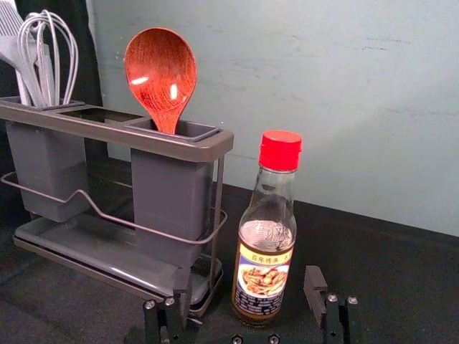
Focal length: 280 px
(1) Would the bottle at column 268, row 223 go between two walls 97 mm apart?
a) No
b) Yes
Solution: b
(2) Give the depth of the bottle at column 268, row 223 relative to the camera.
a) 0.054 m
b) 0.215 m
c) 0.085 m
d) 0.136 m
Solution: b
